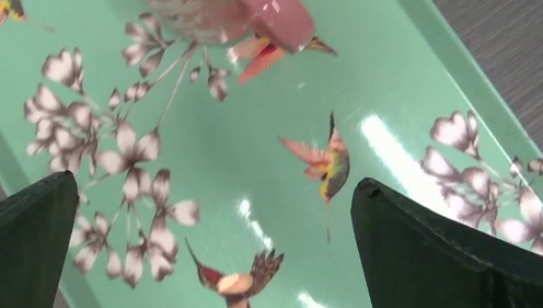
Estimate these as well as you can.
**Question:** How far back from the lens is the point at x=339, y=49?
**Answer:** Around 0.319 m.

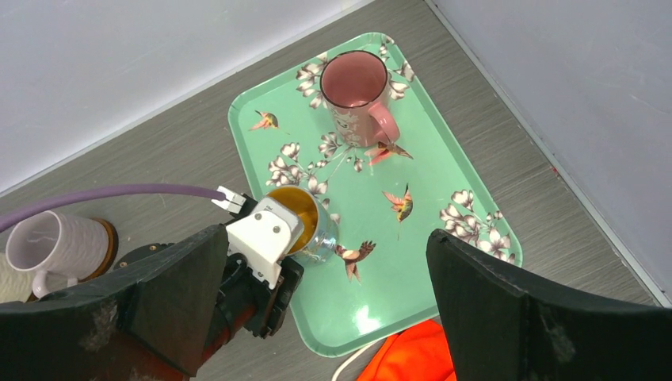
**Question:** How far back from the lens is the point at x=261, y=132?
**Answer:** Around 0.578 m.

